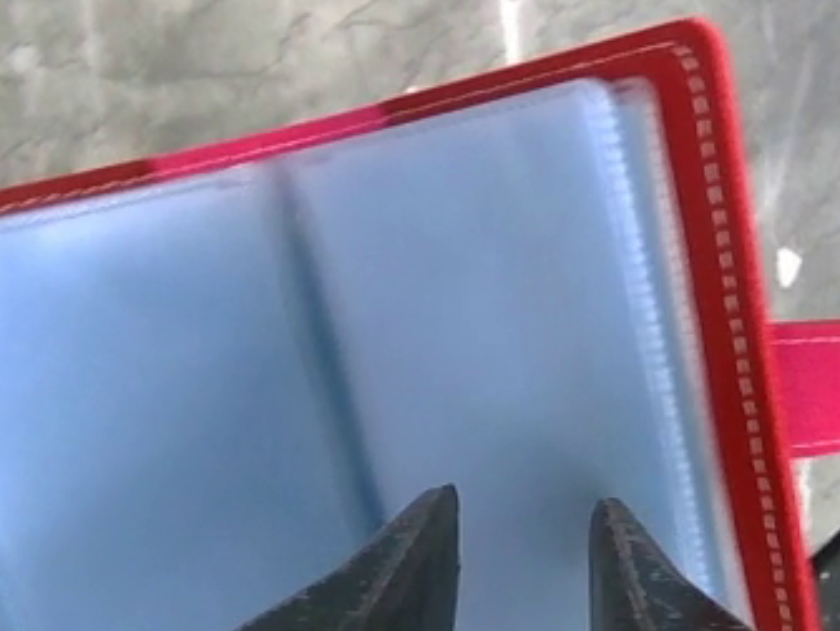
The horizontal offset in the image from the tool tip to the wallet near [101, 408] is 6.1 cm to the left.
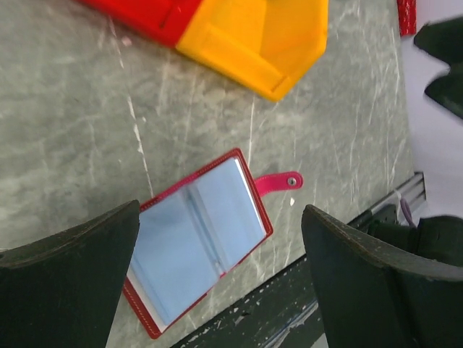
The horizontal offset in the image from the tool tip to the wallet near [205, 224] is 1.8 cm to the left.
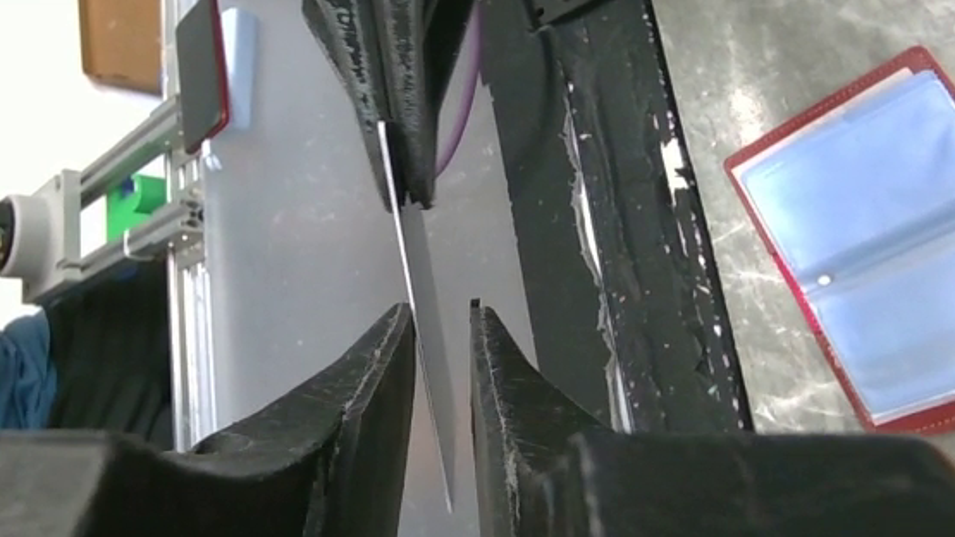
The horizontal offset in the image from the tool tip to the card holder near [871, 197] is 19.5 cm to the right.
